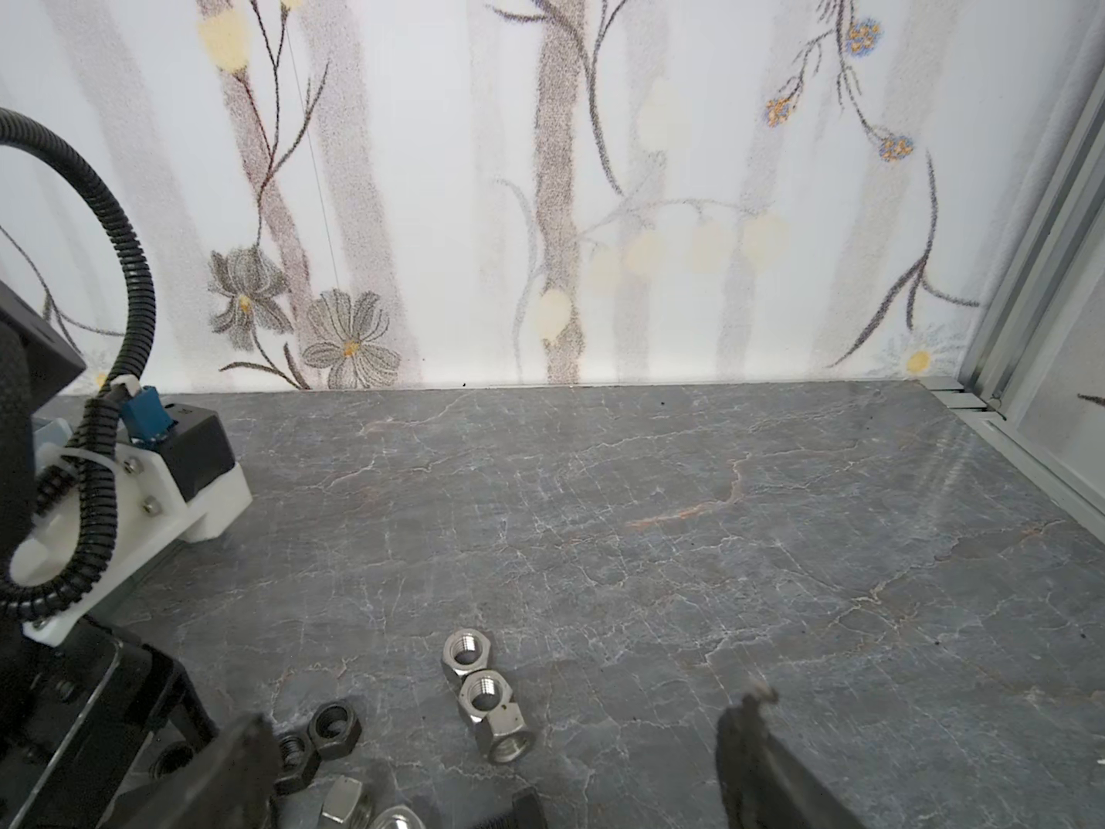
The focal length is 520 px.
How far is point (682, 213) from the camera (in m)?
0.443
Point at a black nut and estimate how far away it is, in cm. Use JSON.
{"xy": [333, 725], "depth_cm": 25.2}
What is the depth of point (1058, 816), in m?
0.203
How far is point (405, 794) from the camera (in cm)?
23.0
